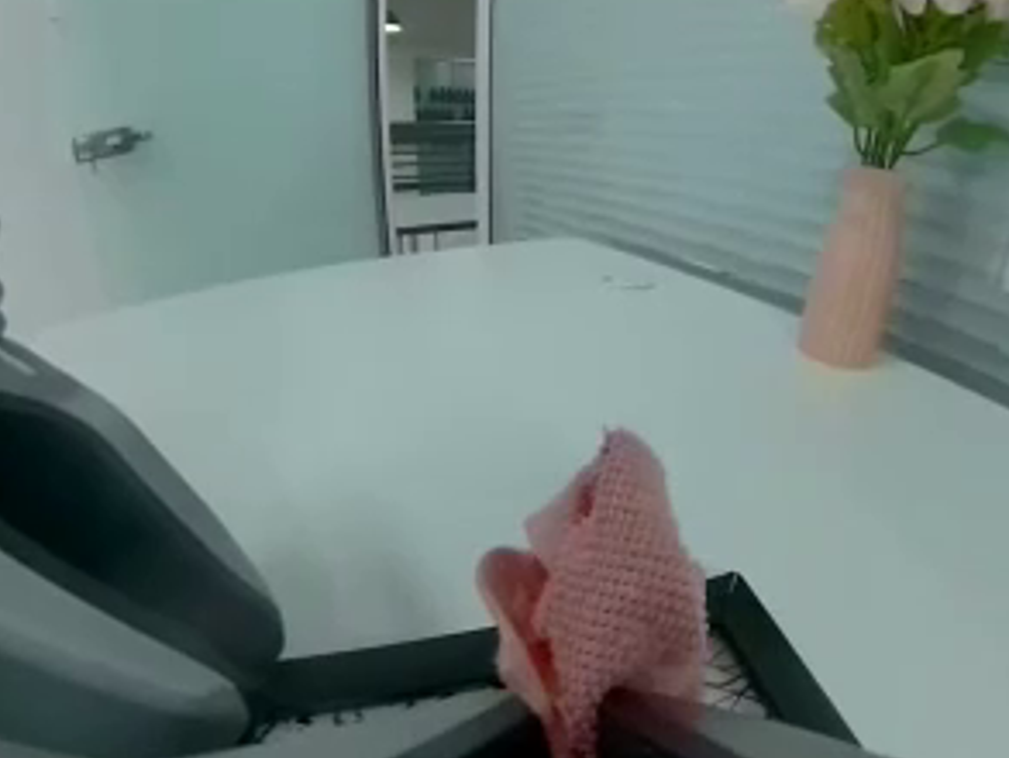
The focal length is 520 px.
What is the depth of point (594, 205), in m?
0.638
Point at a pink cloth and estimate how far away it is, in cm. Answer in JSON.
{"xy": [604, 608], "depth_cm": 10.3}
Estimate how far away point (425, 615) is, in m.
0.148
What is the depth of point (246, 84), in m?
1.174
